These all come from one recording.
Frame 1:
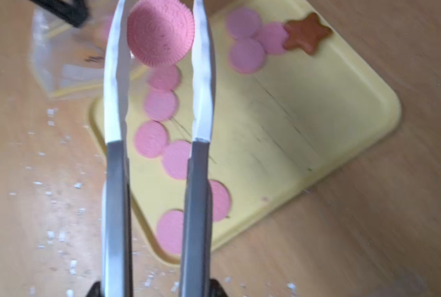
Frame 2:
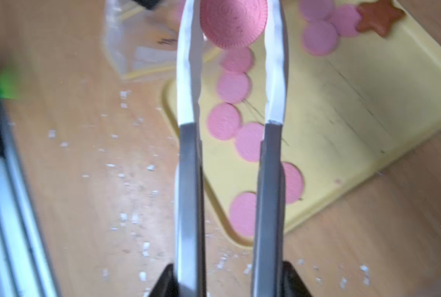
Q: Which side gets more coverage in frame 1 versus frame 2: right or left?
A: right
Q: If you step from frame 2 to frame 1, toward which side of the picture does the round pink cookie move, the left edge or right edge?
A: left edge
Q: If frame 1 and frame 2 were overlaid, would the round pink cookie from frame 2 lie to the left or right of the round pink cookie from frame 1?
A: right
